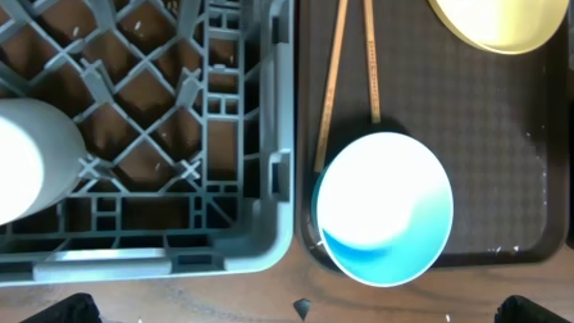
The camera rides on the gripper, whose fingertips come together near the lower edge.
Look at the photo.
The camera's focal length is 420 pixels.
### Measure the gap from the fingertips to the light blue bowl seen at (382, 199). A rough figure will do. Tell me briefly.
Distance is 28 cm.

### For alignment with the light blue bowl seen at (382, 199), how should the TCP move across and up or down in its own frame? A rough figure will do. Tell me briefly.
Move the gripper 8 cm right and 11 cm down.

